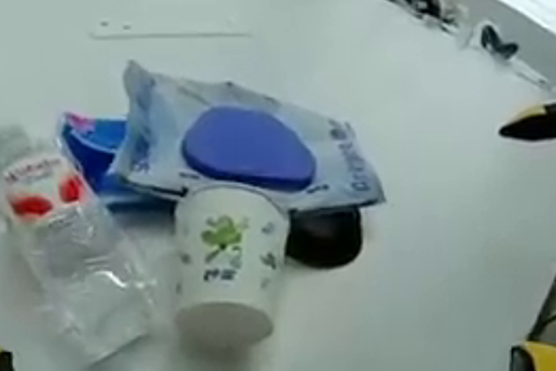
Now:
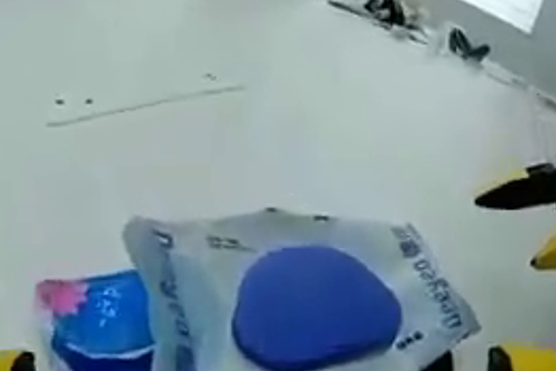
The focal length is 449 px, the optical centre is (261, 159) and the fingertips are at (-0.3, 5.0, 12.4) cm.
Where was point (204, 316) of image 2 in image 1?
[163, 129]
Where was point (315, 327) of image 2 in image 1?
[241, 156]
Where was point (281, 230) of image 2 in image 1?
[235, 97]
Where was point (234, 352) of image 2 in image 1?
[178, 155]
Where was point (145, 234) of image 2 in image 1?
[136, 73]
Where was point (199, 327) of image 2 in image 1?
[158, 134]
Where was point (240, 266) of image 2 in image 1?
[198, 109]
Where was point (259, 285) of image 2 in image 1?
[208, 122]
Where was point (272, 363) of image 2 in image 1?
[203, 168]
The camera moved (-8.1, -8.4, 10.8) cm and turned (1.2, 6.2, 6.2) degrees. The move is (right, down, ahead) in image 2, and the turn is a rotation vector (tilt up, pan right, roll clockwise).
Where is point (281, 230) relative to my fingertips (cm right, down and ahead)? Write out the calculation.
In image 1: (235, 97)
Lens distortion: small
Without the rotation = (235, 97) rotated by (-1.2, -6.2, -6.2) degrees = (180, 112)
Parallax in y = 112 - 230 = -118 px
Pixels from centre = 112 - 159 = -47 px
Depth = (focal length · move down - pixels from centre · move ahead) / parallax = (449 · (-8.4) - (-47) · 10.8) / (-118) = (-3771.6 - (-507.6)) / (-118) = -3264 / (-118) = 27.7 cm
Right of the camera = (x - centre x) · depth / focal length = (281 - 261) · 27.7 / 449 = 1.2 cm
Down from the camera = (y - centre y) · depth / focal length = (230 - 159) · 27.7 / 449 = 4.4 cm
From the fingertips = (right, down, depth) - fingertips = (1.2, 4.4, 27.7) - (-0.3, 5.0, 12.4) = (1.5, -0.6, 15.3) cm
Between the fingers? no
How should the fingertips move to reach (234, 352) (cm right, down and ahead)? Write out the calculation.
In image 1: (178, 155)
Lens distortion: too large to triangulate
Depth ≈ 20.7 cm
Right of the camera ≈ -1.3 cm
Down from the camera ≈ 9.6 cm
From the fingertips = (right, down, depth) - fingertips = (-1.3, 9.6, 20.7) - (-0.3, 5.0, 12.4) = (-1.0, 4.6, 8.3) cm
Between the fingers? no
